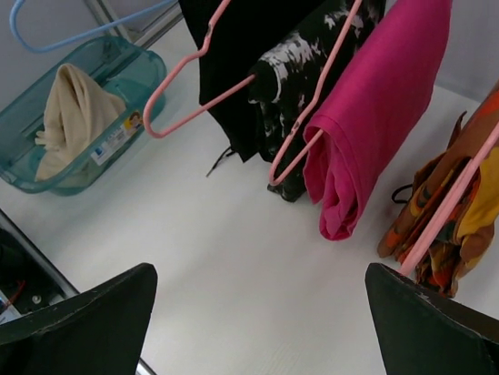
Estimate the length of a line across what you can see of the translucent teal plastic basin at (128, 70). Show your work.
Actual size ≈ 36.4 cm
Opposite edges: (7, 181), (154, 54)
Apparent size = sqrt((154 - 7)^2 + (181 - 54)^2) = 194 px
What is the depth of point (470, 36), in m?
0.599
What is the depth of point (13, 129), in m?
0.730
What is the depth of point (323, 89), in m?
0.386
